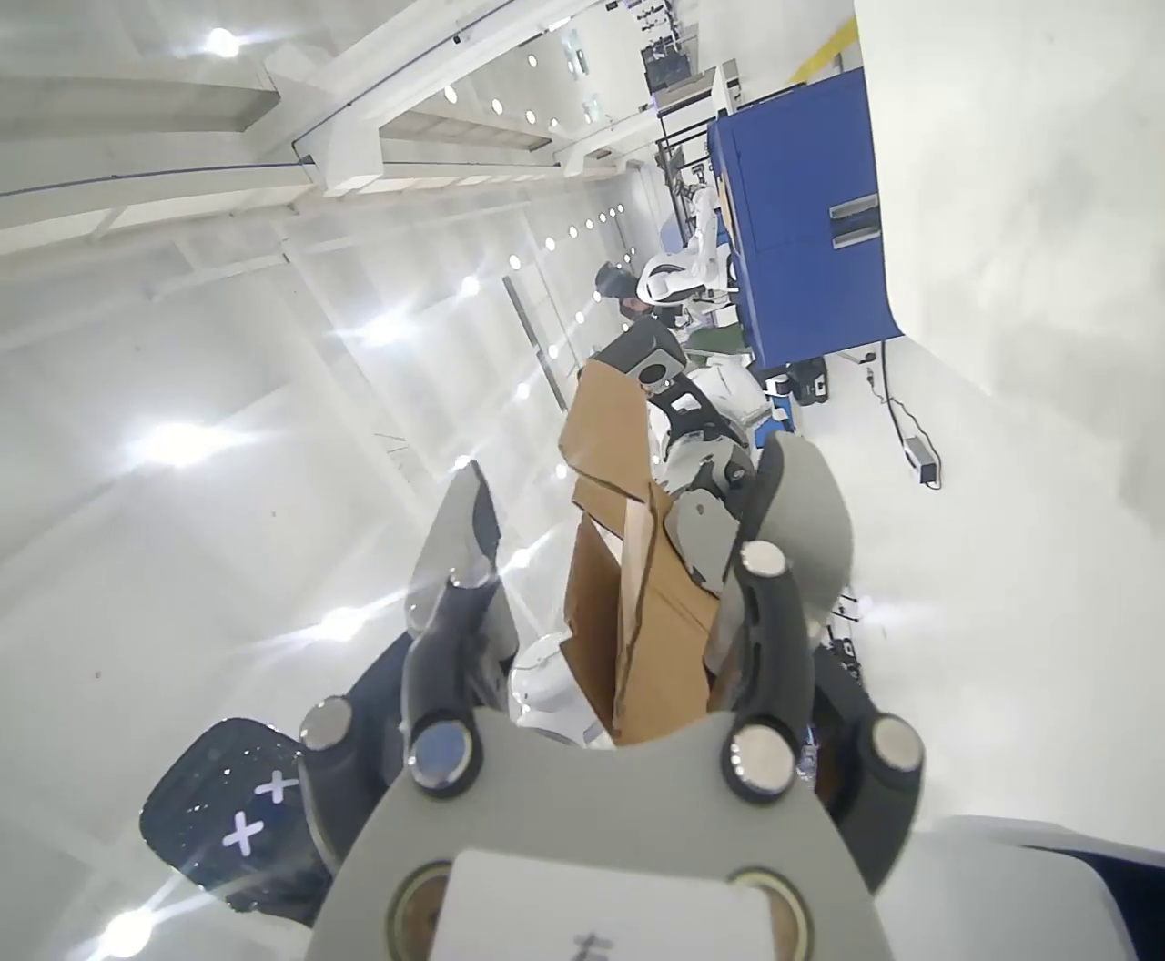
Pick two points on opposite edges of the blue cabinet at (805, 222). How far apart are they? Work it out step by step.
Real span ≈ 61.3 cm
Edges: (783, 92), (829, 353)
Span in the image = sqrt((829 - 783)^2 + (353 - 92)^2) = 265 px
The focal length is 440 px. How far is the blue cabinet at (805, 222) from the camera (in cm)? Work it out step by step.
Distance = focal length * real span / span in the image = 440 * 61.3 / 265 = 101.8 cm
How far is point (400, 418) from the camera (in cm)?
447.0
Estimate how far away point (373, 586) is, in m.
3.904
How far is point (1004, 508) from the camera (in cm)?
169.7
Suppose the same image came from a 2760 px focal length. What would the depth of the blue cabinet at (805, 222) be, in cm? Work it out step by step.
Distance = focal length * real span / span in the image = 2760 * 61.3 / 265 = 638.4 cm
